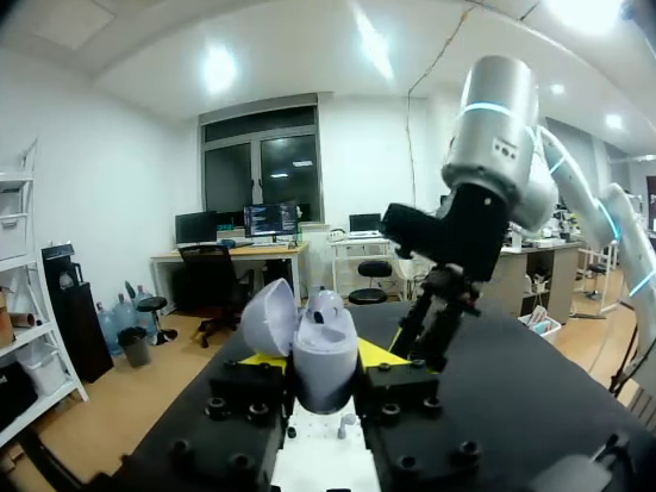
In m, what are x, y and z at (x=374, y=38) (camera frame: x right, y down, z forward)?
(0.394, -1.714, 1.523)

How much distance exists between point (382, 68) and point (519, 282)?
2272 mm

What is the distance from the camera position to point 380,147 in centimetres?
269.2

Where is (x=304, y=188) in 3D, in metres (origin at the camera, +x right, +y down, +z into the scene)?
(-0.286, -0.689, 2.962)

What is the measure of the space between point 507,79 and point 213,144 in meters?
3.486

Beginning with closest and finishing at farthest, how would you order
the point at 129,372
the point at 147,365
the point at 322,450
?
the point at 322,450
the point at 129,372
the point at 147,365

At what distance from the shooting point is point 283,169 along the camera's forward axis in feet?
9.680

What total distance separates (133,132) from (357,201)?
8.688 feet

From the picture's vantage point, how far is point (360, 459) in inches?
7.71

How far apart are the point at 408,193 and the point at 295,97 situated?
1.797 meters

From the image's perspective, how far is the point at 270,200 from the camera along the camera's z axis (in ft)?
9.889

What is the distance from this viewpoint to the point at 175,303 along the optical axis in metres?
2.594

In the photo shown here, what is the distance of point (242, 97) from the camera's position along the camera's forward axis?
8.071ft

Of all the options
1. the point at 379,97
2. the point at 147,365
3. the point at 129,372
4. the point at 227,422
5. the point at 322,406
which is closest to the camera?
the point at 227,422

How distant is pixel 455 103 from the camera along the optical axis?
2286mm

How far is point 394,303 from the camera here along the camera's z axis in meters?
0.688

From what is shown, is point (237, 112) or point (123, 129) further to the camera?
point (237, 112)

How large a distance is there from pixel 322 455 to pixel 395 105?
317.8 centimetres

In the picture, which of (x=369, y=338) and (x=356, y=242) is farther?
(x=356, y=242)

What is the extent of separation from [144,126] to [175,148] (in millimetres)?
623

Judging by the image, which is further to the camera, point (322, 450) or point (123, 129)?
point (123, 129)

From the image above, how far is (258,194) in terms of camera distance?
3003 mm

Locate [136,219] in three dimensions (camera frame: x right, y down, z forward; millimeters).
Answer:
(-1959, -269, 2009)
